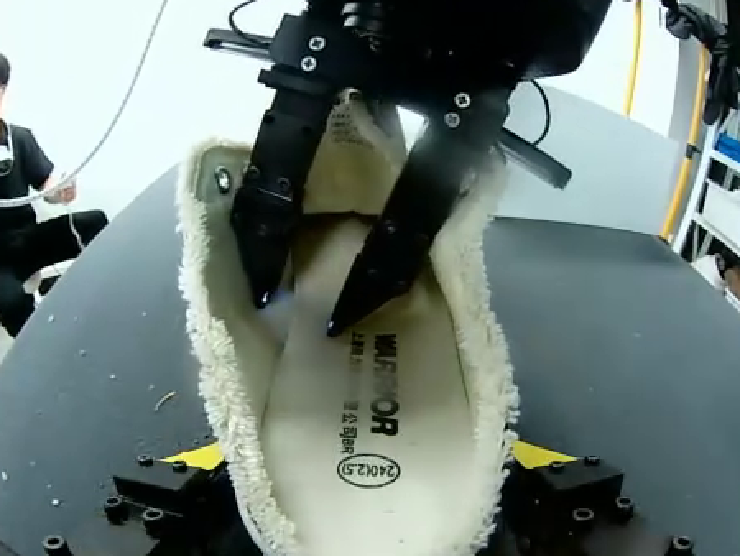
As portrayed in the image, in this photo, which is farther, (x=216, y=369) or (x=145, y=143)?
(x=145, y=143)

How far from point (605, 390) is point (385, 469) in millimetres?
130

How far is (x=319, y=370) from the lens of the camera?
0.12 metres

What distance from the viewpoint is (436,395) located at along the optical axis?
0.11 meters

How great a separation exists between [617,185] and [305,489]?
1.384 ft

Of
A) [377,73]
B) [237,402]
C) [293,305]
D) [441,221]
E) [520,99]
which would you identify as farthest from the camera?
[520,99]

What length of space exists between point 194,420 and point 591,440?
0.556ft

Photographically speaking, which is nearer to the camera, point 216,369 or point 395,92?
point 216,369

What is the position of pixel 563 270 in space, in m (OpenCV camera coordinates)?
(0.151, -0.010, 0.243)

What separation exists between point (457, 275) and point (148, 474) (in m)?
0.10

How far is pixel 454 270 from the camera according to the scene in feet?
0.34

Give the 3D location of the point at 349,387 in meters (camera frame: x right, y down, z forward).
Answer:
(-0.007, 0.037, 0.113)

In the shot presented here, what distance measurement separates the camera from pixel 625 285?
0.775 feet

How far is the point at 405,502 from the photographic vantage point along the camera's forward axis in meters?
0.07

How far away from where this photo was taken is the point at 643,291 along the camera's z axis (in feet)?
0.76

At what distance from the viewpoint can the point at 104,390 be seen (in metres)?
0.12

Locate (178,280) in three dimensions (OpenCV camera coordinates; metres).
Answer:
(-0.125, -0.001, 0.203)

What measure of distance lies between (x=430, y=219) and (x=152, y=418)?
0.14 meters

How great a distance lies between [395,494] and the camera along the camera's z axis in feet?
0.25

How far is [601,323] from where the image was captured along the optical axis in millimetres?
189

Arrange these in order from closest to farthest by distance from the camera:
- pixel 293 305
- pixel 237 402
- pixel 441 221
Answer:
pixel 237 402, pixel 441 221, pixel 293 305

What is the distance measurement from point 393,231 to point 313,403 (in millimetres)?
64

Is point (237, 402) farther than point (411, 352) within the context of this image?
No
